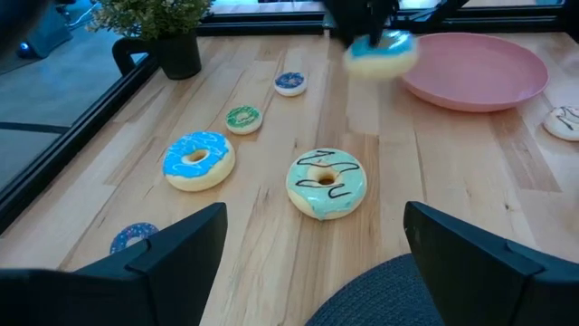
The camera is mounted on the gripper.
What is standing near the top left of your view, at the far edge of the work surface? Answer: A plant in a black pot
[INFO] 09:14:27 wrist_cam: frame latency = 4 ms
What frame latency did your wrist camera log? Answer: The logged frame latency is 4 ms.
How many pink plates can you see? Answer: Just one
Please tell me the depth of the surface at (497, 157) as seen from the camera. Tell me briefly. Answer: 13.4 inches.
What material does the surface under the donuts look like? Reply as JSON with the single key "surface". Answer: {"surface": "light wood"}
